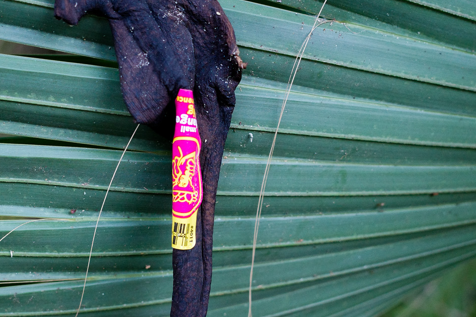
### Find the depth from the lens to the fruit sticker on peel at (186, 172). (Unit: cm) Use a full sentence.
The camera depth at the fruit sticker on peel at (186, 172) is 22.0 centimeters.

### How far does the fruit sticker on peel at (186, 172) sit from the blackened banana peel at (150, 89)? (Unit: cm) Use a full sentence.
The blackened banana peel at (150, 89) and the fruit sticker on peel at (186, 172) are 3.2 centimeters apart.

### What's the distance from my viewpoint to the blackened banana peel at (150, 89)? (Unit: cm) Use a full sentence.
The distance between the lens and the blackened banana peel at (150, 89) is 21.6 centimeters.

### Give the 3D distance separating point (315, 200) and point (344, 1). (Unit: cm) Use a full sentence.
Point (315, 200) and point (344, 1) are 8.4 centimeters apart.

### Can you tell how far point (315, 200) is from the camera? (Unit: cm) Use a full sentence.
The distance from the camera to point (315, 200) comes out to 27.3 centimeters.

